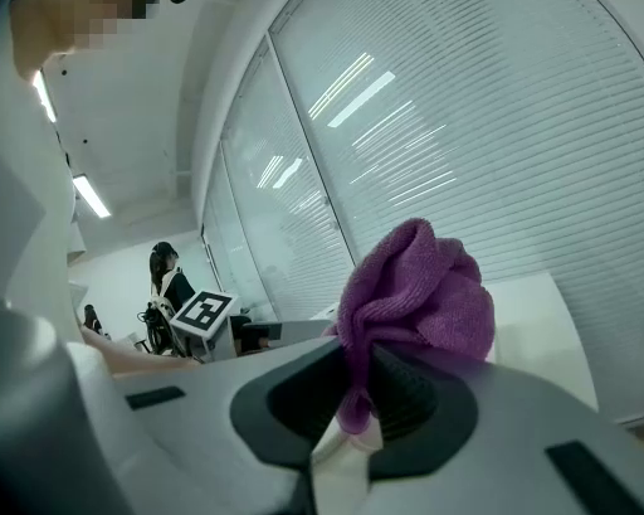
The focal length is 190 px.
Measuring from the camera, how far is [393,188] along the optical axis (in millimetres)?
547

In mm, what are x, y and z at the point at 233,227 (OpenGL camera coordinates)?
(-899, 290, -1857)

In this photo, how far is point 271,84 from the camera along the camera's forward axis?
833 millimetres

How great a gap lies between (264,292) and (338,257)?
1.113 meters

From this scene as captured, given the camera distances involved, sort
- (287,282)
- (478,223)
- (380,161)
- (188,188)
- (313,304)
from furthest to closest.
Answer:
(188,188) > (287,282) > (313,304) > (380,161) > (478,223)

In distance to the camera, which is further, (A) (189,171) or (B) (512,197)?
(A) (189,171)

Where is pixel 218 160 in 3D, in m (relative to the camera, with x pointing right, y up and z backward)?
(-1.142, 0.999, -1.802)

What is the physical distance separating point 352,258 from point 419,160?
0.438 metres

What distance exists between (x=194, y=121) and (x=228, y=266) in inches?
85.75

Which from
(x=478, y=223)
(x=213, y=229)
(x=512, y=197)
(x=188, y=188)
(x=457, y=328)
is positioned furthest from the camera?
(x=188, y=188)

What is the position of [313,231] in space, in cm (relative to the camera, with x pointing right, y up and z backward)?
(-4.0, 12.4, -89.7)

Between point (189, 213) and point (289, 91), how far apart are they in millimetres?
4117

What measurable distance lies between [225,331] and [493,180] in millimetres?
591

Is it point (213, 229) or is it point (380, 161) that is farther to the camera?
point (213, 229)

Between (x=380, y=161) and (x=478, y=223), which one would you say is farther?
(x=380, y=161)

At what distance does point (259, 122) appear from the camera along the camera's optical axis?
100.6 centimetres

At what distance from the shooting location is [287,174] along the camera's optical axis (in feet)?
3.034

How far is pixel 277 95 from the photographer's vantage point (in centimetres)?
81.4

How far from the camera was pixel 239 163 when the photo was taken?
1.379 metres

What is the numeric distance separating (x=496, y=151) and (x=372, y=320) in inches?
20.42

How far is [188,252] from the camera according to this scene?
3.750 m

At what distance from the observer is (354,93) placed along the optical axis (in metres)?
0.520

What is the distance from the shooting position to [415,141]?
1.442 feet
